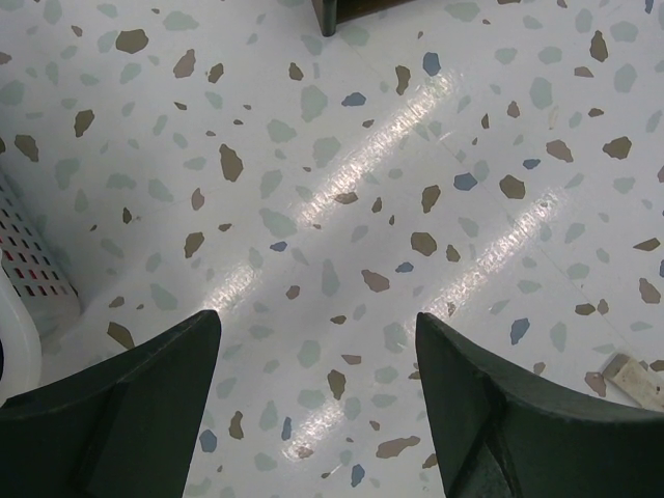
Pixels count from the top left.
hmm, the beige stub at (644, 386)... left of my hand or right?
Right.

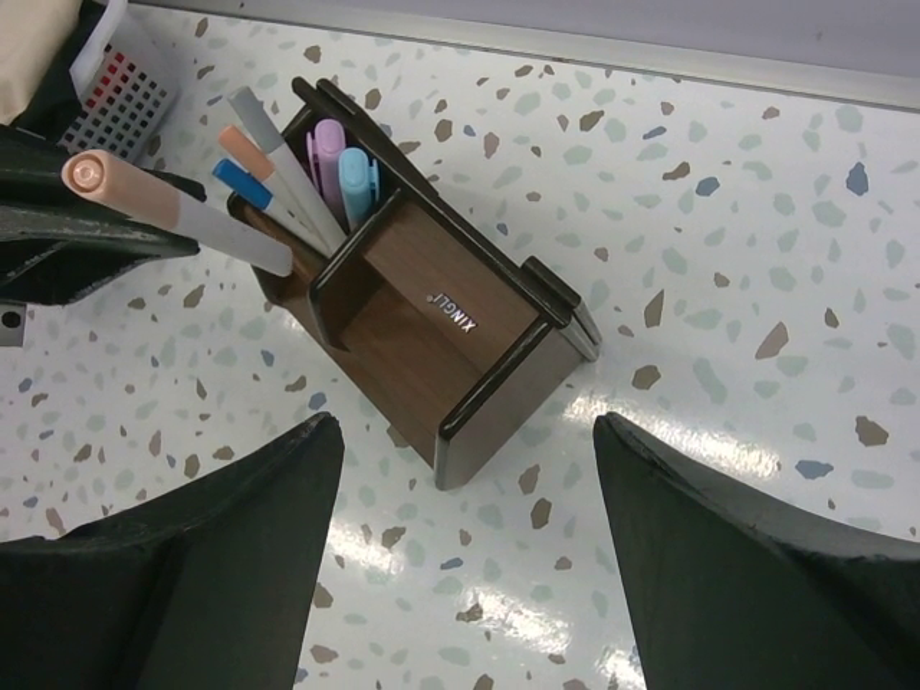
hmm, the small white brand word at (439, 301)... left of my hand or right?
Left.

